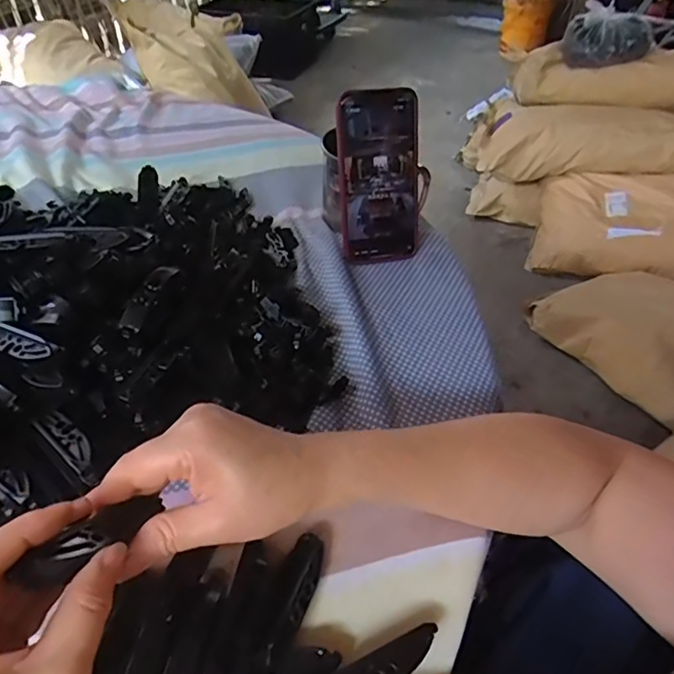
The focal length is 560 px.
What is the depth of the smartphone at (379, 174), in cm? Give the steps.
Edges: (376, 89), (384, 259)
Real size parallel to the image plane: about 16.1 cm
Apparent size = sqrt((384 - 376)^2 + (259 - 89)^2) = 170 px
Depth = focal length * real size / apparent size = 560 * 16.1 / 170 = 53.0 cm
